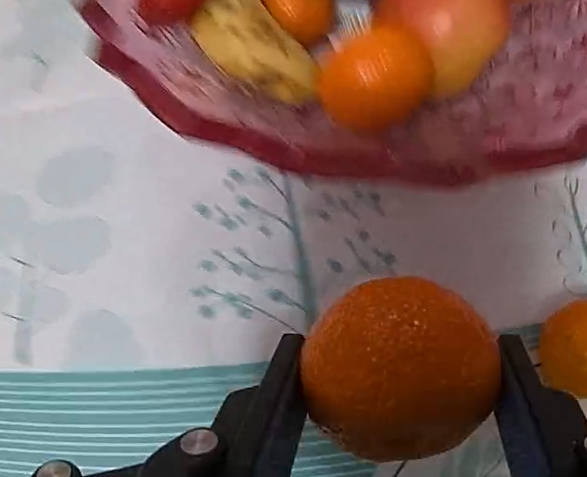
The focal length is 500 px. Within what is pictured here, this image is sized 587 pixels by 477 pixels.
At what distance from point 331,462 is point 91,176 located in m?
0.164

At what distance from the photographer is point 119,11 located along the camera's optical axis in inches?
7.27

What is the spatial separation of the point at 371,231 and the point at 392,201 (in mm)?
17

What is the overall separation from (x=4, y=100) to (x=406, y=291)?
25.9 cm

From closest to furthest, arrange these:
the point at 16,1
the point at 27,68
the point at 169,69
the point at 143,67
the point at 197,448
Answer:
the point at 197,448 < the point at 143,67 < the point at 169,69 < the point at 27,68 < the point at 16,1

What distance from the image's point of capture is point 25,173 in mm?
228

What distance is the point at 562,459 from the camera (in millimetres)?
67

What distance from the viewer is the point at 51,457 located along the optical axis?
174 mm

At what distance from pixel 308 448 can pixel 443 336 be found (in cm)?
10.4

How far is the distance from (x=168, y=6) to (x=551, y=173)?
0.190m

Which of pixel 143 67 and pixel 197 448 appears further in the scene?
pixel 143 67

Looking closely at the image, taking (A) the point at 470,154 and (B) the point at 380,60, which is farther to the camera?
(B) the point at 380,60

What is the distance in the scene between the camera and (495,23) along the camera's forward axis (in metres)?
0.185

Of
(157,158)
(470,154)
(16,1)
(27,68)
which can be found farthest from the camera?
(16,1)

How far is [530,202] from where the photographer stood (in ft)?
0.695

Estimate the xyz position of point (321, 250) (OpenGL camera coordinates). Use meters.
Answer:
(0.011, -0.005, -0.206)

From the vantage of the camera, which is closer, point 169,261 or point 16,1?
point 169,261

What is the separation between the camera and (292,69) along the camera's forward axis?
19.3 cm

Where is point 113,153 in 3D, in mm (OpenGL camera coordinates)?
(-88, 40, -229)

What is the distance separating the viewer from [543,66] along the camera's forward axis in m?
0.209

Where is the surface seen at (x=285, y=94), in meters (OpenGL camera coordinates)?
(-0.004, 0.058, -0.197)

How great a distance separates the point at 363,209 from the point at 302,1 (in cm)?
10.4

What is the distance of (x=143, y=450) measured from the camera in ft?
0.578
